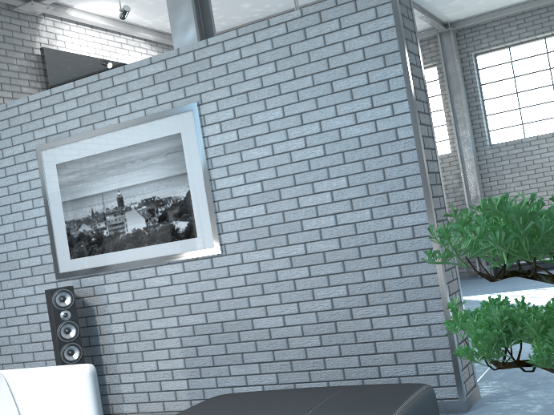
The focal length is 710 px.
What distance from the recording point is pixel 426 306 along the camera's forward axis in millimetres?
4030

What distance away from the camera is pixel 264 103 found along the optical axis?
14.8 ft

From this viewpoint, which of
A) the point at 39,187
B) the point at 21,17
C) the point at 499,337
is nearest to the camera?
the point at 499,337

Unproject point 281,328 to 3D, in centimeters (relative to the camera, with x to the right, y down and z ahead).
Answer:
(3, 77, 451)

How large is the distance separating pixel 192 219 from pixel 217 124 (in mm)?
652

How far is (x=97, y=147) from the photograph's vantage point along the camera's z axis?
17.0 ft

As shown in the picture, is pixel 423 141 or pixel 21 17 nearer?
pixel 423 141

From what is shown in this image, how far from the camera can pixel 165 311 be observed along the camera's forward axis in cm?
496

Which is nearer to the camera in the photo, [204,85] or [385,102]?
[385,102]

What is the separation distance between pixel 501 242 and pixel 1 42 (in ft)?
24.6

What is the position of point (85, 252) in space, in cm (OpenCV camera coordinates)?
(-138, 33, 527)

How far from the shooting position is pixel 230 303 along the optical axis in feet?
15.4

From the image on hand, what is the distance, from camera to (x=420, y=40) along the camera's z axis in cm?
1142

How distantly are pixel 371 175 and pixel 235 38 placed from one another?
4.22 feet

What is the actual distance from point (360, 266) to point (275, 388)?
1004 millimetres

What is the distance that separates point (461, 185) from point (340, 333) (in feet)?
24.4

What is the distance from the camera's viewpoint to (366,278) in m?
4.21

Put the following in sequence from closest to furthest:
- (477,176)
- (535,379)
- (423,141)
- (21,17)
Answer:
(423,141) → (535,379) → (21,17) → (477,176)

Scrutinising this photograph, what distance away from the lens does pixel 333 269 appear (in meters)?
4.31

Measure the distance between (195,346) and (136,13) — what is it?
196 inches

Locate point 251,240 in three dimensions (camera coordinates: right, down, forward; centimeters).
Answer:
(-16, 21, 459)

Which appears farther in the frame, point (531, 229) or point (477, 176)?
point (477, 176)

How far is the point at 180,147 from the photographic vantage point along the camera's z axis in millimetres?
4812
